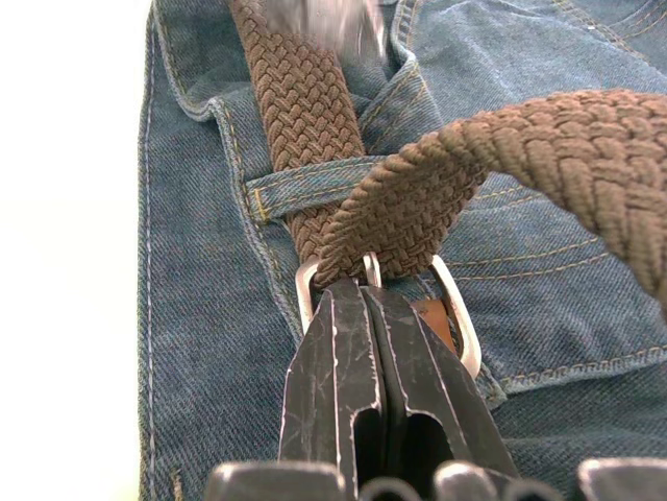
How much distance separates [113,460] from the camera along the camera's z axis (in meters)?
0.084

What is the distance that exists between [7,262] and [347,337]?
0.093m

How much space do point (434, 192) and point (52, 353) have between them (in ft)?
0.305

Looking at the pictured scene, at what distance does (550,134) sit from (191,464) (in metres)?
0.094

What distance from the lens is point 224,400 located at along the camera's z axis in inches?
3.76

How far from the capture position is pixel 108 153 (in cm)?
12.4

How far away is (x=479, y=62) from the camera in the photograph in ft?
0.597

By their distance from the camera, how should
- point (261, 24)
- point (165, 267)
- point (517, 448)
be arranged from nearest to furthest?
point (517, 448)
point (165, 267)
point (261, 24)

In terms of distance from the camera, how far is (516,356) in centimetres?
10.2

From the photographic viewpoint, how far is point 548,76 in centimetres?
18.6

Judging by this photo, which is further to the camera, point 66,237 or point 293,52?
point 293,52

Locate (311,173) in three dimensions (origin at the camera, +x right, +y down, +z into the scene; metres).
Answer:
(-0.007, -0.021, 0.116)

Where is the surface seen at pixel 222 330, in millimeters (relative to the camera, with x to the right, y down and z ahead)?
(-29, 21, 104)

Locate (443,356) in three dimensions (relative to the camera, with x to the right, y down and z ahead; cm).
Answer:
(1.8, 1.8, 6.9)

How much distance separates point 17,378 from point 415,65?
0.155 meters

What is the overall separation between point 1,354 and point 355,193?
0.289 feet

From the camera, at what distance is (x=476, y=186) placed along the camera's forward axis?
0.086 m

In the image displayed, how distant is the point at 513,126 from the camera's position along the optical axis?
0.063m

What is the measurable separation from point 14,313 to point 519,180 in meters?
0.114

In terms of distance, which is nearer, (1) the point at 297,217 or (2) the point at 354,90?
(1) the point at 297,217

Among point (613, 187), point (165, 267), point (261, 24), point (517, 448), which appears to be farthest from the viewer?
point (261, 24)

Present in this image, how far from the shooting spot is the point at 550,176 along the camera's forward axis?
59mm
